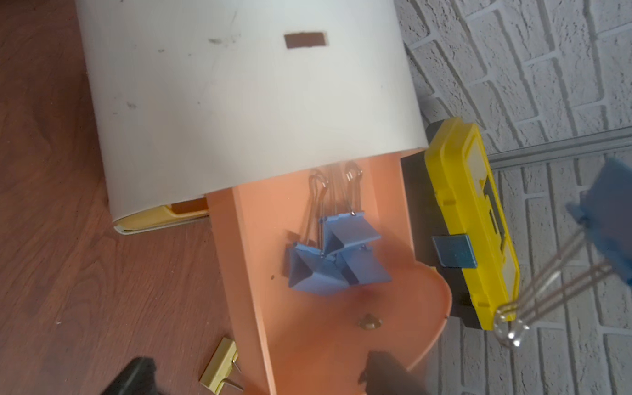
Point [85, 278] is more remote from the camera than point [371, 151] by four inches.
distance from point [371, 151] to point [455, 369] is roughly thirty inches
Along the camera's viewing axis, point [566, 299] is twenty-eight inches out.
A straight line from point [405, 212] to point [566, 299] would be twenty-three inches long.
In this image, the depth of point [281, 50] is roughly six inches.
